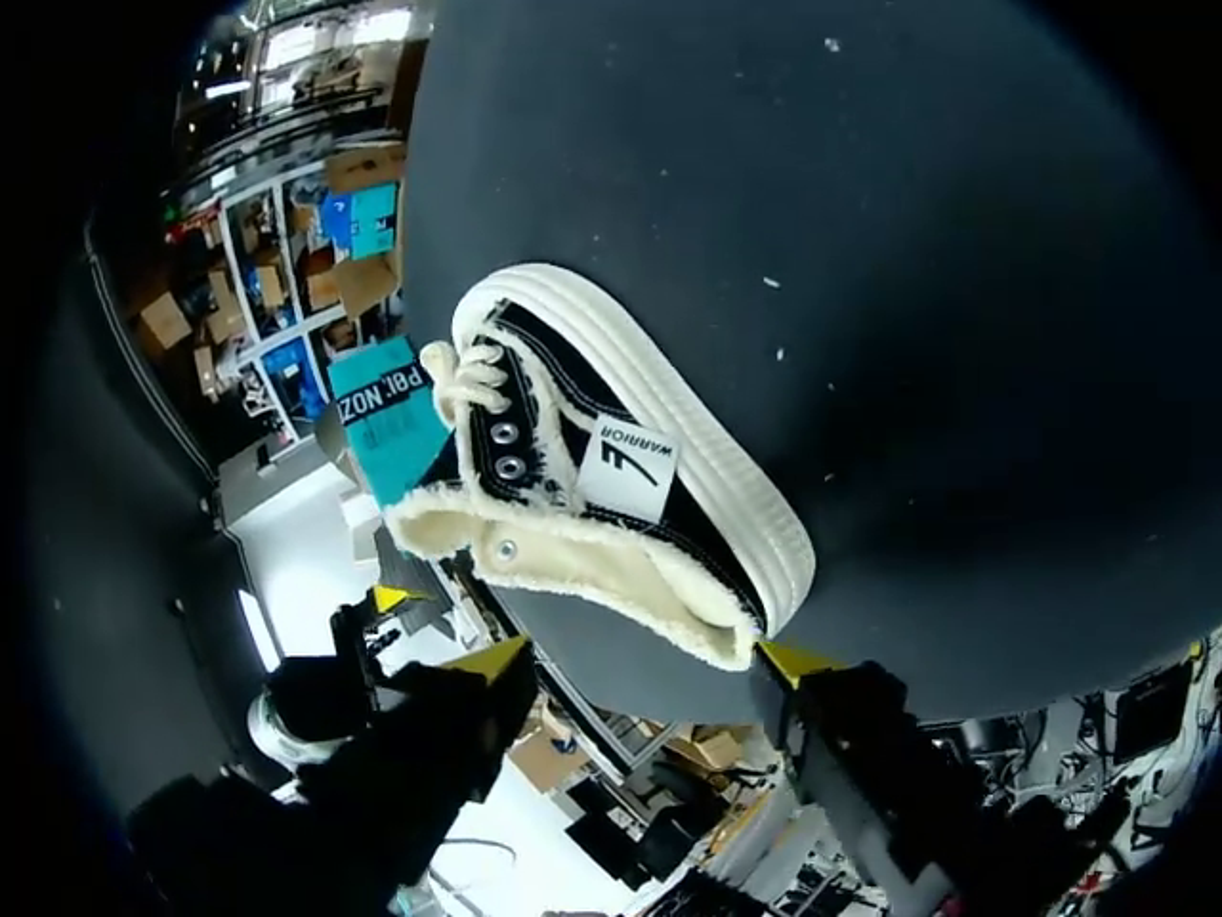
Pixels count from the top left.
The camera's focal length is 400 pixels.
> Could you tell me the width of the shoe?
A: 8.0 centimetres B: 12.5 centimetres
B
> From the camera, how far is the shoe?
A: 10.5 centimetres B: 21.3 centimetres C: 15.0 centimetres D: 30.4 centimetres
C
